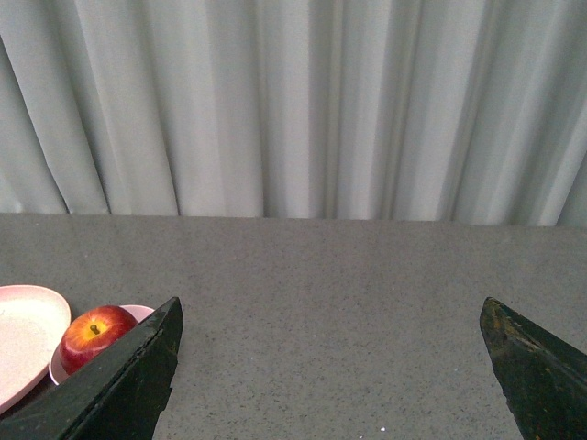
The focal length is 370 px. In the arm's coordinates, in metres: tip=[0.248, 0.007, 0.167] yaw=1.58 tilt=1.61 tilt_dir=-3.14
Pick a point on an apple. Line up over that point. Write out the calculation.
Apple: at (101, 325)
Where the gripper would land: below the picture
Offset right in the picture ~ -0.205 m
Offset up in the picture ~ 0.195 m
Picture right, in the arm's axes = (cos(yaw), sin(yaw)) = (cos(1.58), sin(1.58)) = (-0.009, 1.000)
Picture up, in the arm's axes = (-sin(yaw), cos(yaw)) = (-1.000, -0.009)
Move = offset right * picture right + offset up * picture up = -0.205 * (-0.009, 1.000) + 0.195 * (-1.000, -0.009) = (-0.193, -0.207) m
New position = tip + move = (0.248, 0.007) + (-0.193, -0.207) = (0.055, -0.200) m
Distance to move = sqrt((-0.193)**2 + (-0.207)**2) = 0.283 m
Lined up before moving (within 0.02 m)? 0.283 >= 0.02, so no
